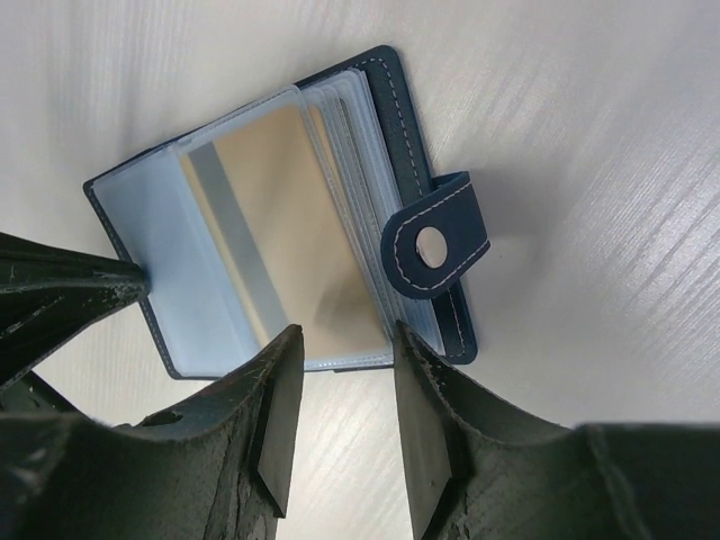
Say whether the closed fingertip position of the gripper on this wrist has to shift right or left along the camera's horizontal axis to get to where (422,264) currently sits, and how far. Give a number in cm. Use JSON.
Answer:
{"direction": "right", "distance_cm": 2.0}

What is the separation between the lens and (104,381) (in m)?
0.262

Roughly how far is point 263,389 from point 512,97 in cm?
9.8

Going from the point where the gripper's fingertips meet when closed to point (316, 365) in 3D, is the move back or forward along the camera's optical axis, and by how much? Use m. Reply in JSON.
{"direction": "forward", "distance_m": 0.022}

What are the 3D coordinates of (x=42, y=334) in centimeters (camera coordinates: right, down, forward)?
(-13.0, 2.5, 17.9)

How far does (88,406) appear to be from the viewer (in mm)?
281

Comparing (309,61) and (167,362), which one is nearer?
(309,61)

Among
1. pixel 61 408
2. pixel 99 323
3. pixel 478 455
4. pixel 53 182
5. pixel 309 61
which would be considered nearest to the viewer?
pixel 478 455

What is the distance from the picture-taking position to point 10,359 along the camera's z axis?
17.4cm

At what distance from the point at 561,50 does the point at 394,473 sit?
163mm

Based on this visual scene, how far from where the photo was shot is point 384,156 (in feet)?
0.437

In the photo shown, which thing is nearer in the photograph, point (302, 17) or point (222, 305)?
point (302, 17)

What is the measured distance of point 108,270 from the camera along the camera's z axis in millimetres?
185

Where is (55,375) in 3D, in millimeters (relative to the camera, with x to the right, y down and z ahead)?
(-199, 66, 285)

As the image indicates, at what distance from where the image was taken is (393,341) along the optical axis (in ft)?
0.492

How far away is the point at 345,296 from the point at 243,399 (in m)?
0.074

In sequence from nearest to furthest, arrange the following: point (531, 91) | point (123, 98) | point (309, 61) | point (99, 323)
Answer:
point (531, 91) < point (309, 61) < point (123, 98) < point (99, 323)

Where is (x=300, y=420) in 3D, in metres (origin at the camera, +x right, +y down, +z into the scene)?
(-0.026, 0.066, 0.198)

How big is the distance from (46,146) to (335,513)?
225mm

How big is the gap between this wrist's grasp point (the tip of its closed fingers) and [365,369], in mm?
27

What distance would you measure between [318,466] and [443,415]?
0.484ft

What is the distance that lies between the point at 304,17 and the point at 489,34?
0.058 meters

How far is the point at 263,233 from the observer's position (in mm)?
158

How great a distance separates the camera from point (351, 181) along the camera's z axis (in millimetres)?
138

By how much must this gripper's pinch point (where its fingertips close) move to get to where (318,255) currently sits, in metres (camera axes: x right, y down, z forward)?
(-0.010, -0.026, 0.002)

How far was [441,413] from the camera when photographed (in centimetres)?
7.7

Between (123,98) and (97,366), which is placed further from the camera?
(97,366)
